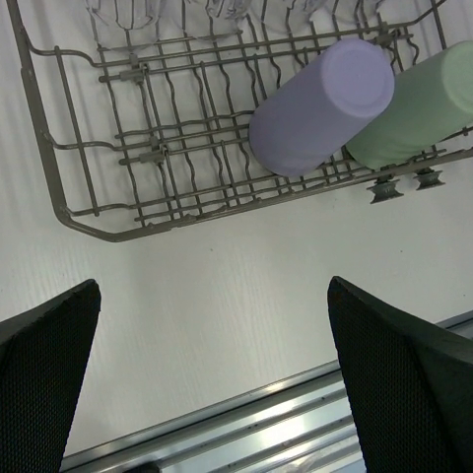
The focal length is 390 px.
Of the two upright gridlines in a rule-of-thirds overlay, which one, left or right, is more distant from the light green plastic tumbler?
Left.
If I draw an arrow from the gripper to the light green plastic tumbler, does it point right or left?
Right.
